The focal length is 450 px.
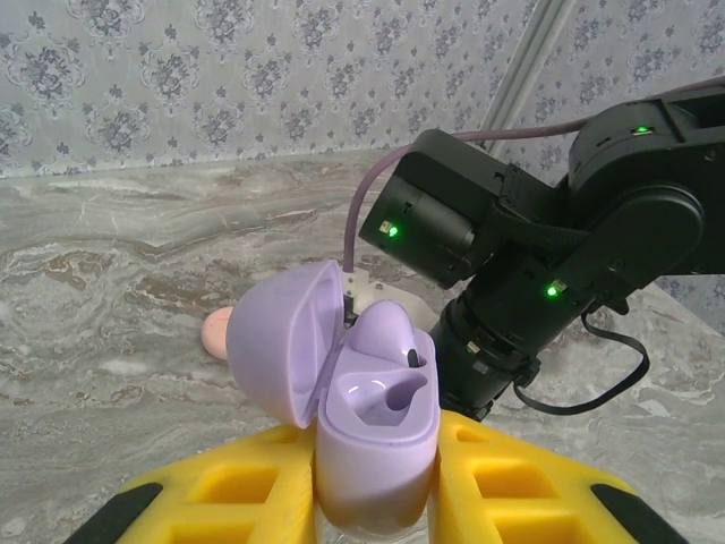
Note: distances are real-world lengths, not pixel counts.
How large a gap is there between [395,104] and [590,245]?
593 mm

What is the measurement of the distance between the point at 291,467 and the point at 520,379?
0.22m

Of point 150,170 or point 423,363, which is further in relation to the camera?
point 150,170

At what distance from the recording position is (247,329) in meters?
0.07

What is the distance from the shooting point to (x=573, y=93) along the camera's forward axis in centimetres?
75.8

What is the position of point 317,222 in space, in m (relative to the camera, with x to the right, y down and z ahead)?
(-0.060, -0.060, 0.535)

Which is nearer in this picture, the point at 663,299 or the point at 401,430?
the point at 401,430

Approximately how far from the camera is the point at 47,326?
344 mm

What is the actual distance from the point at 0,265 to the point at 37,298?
2.03 inches

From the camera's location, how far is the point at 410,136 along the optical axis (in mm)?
785

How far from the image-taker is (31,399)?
30.3 cm

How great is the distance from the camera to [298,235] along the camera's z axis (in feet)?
1.67

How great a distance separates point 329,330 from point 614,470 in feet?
1.33

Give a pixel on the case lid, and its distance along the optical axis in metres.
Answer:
[272, 346], 0.068 metres

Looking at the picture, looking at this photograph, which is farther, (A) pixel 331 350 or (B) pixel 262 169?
(B) pixel 262 169

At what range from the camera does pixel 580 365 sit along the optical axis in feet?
1.56

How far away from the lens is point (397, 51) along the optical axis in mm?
647

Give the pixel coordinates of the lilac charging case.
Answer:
[368, 419]

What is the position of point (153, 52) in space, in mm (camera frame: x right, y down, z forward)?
(-230, -236, 471)
